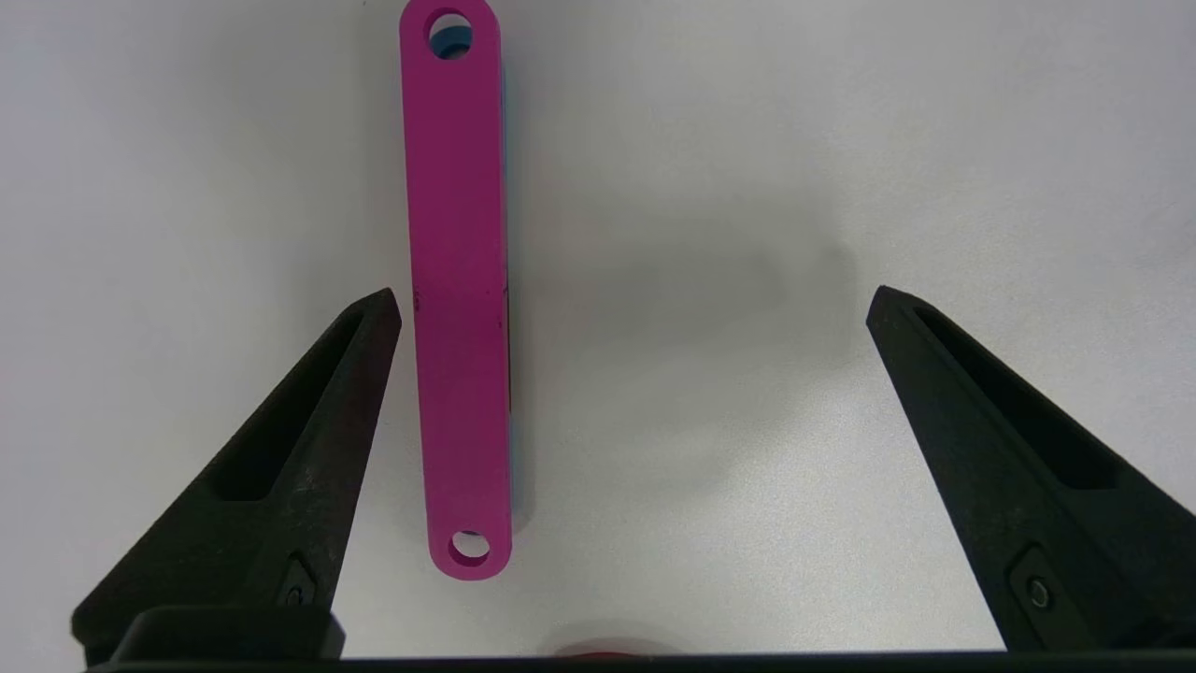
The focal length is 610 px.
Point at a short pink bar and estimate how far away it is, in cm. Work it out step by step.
Position in the image: (459, 289)
Opposite edges: (414, 291), (506, 287)
Span in the image = √((506 − 414)² + (291 − 287)²) = 92 px
Real span ≈ 2.0 cm
Distance = focal length × real span / span in the image = 610 × 2.0 / 92 = 13.3 cm
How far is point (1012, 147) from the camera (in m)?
0.13
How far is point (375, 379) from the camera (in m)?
0.11
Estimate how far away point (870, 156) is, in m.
0.13
